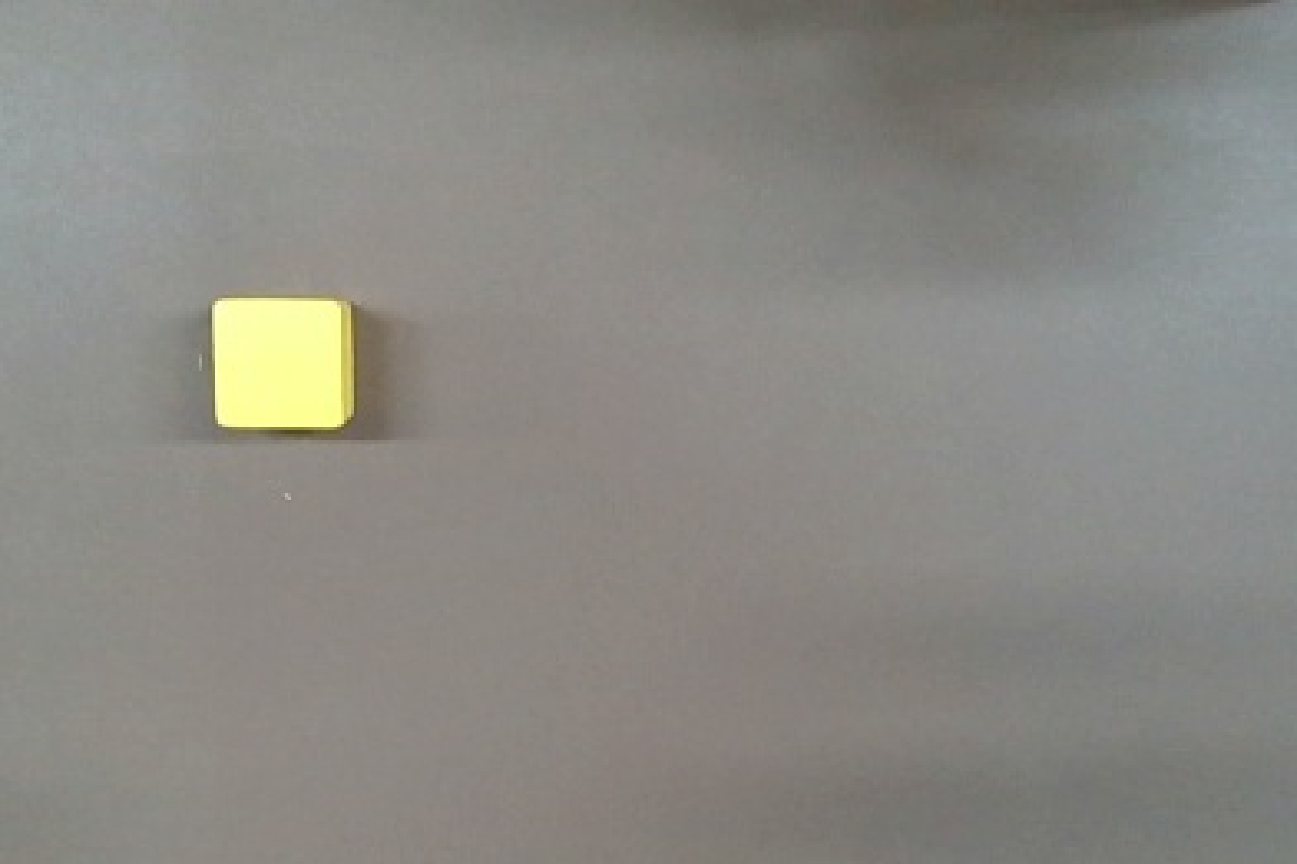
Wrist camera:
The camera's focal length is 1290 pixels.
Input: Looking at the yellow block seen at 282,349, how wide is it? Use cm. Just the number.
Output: 5.4
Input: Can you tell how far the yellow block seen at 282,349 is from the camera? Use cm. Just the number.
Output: 49.7
